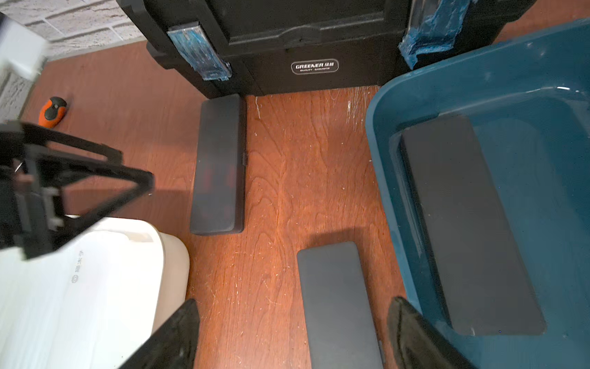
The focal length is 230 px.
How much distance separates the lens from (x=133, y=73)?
47.0 cm

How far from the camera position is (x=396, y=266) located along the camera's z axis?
0.843 ft

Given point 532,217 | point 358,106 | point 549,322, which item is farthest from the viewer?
point 358,106

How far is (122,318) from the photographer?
0.30 meters

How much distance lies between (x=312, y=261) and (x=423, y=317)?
18.0 centimetres

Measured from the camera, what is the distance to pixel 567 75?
0.23 meters

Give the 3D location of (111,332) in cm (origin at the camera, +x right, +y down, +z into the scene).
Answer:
(-23.5, 17.7, 30.3)

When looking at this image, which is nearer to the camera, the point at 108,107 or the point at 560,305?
the point at 560,305

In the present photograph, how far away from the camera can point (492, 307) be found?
0.660 ft

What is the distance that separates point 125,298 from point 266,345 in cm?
19.8

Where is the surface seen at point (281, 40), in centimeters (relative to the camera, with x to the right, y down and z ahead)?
(-1.3, -13.7, 23.5)

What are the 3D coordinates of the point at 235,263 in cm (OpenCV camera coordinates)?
(-7.9, 9.6, 30.8)

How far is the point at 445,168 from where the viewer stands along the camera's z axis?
0.789ft

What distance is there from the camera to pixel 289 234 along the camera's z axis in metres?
0.30

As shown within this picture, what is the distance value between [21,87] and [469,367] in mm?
907

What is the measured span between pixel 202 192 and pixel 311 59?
21.4 centimetres

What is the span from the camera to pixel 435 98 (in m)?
0.26

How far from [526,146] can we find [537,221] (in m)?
0.07

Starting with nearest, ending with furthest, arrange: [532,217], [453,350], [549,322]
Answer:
[453,350], [549,322], [532,217]

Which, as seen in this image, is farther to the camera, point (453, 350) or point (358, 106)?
point (358, 106)

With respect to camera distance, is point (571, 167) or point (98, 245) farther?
point (98, 245)

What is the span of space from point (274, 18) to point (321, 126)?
139mm

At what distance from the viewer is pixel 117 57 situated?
0.50m
